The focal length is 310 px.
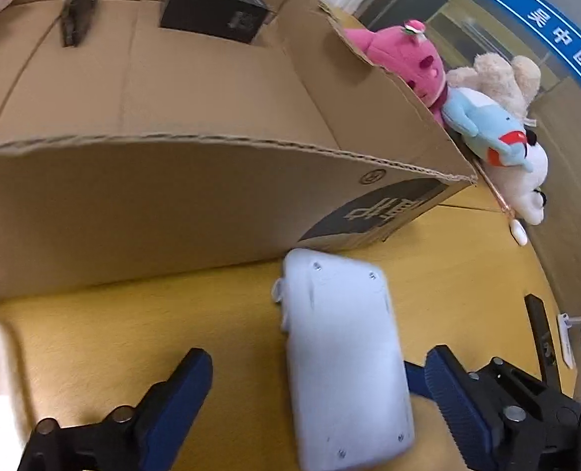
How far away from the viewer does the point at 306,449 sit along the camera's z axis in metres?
0.099

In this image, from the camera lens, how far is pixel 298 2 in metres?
0.298

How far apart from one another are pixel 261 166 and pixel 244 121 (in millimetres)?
147

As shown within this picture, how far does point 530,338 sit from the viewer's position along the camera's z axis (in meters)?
0.303

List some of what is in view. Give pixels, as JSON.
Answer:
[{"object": "glass partition", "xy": [541, 35]}]

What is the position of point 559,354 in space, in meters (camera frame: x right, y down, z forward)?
(0.475, 0.201, 0.356)

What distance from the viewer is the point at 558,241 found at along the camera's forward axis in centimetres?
47.8

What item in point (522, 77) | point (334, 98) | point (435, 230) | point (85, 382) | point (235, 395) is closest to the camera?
point (85, 382)

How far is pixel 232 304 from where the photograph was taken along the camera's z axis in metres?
0.139

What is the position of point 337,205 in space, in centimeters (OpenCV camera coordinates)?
(1.8, -1.2, 11.5)

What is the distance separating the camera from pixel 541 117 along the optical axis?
479mm

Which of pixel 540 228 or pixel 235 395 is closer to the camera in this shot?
pixel 235 395

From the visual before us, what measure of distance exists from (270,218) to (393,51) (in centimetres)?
38.7

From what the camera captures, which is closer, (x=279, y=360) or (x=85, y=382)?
(x=85, y=382)

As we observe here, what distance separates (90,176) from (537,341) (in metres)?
0.480

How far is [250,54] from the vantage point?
26.3cm

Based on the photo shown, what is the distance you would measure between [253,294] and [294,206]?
6.1 cm

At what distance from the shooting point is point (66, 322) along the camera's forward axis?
0.097m
